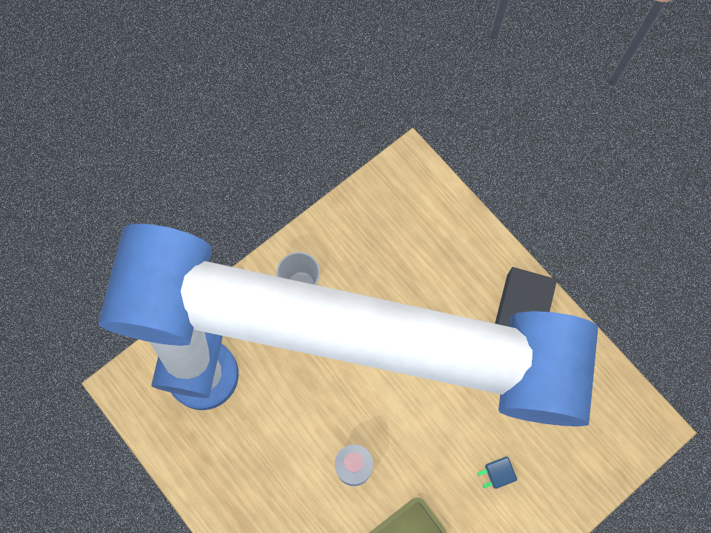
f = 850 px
### What distance separates the cup seen at (299,268) from the camera in cm? Answer in JSON.
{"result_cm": 154}

### Could you work out the distance between the plug seen at (499,473) and point (51,358) in cm? Answer in JSON.
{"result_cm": 138}

### Give me the direct distance from the bottle seen at (353,465) to the cup seen at (299,268). (Unit: cm) Answer in JSON.
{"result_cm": 40}

### Depth estimate for the bottle seen at (353,465), please. (Unit: cm) Answer in JSON.
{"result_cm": 129}

### Range to point (287,169) in cm? Answer in JSON.
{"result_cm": 246}

